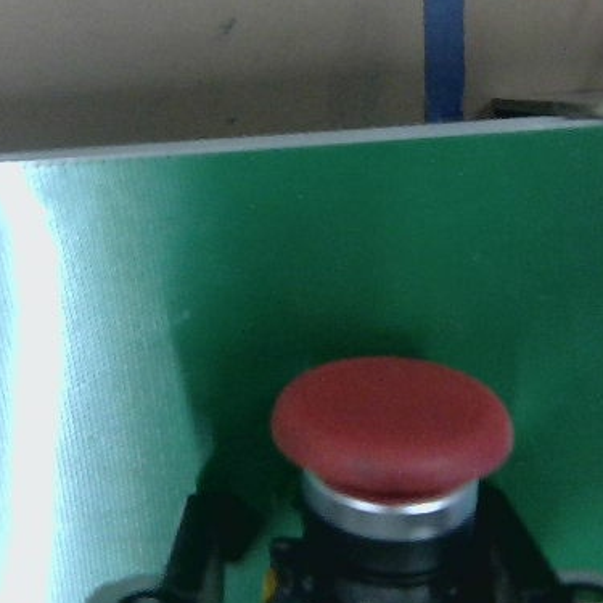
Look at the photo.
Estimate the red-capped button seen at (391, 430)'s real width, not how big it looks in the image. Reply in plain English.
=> It measures about 3.9 cm.
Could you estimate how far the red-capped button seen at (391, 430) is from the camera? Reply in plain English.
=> Maybe 11.7 cm.
